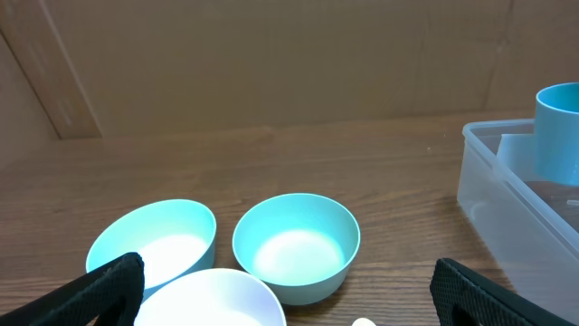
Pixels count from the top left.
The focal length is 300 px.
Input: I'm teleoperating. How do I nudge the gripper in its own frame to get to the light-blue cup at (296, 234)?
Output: 0.006 m to the right, 0.146 m down and 0.192 m forward.
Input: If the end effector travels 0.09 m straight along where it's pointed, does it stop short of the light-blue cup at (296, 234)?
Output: Yes.
